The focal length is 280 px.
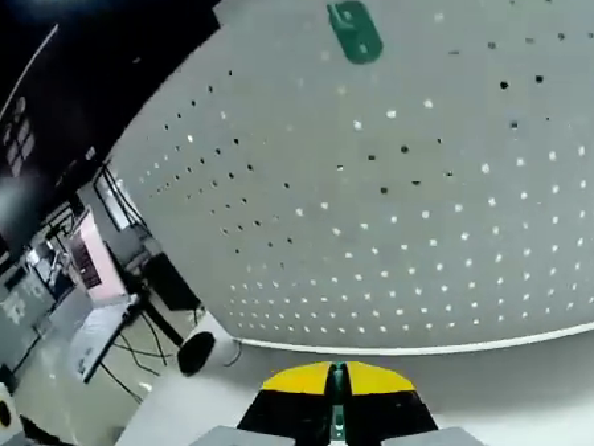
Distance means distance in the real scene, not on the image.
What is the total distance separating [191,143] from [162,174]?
0.245 feet

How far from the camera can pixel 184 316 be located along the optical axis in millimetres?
2423

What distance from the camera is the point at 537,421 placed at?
0.13 meters

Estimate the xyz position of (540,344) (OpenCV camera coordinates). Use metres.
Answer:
(0.252, 0.129, 0.190)

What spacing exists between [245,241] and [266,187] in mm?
78

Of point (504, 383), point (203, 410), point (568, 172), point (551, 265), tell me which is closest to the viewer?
point (568, 172)

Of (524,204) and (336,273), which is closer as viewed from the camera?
(524,204)

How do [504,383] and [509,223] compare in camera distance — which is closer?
[509,223]

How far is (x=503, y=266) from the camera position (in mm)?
181

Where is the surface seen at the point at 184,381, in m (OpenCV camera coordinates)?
(-0.215, 0.284, 0.423)

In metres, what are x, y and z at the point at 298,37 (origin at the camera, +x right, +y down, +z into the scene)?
(-0.003, -0.126, 0.161)

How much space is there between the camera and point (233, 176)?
256mm

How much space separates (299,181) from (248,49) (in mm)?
115

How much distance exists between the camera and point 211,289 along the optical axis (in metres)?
0.39

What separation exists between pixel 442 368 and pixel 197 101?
1.193ft

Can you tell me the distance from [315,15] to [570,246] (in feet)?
0.85

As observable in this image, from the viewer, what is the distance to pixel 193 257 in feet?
1.20

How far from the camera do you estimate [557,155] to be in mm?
120

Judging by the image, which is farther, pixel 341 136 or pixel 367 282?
pixel 367 282

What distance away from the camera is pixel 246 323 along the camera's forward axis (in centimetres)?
40.5

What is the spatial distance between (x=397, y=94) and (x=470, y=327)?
0.23 meters

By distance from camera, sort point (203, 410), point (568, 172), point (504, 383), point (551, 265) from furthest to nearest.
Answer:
point (203, 410), point (504, 383), point (551, 265), point (568, 172)

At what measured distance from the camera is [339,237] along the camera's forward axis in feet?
0.78
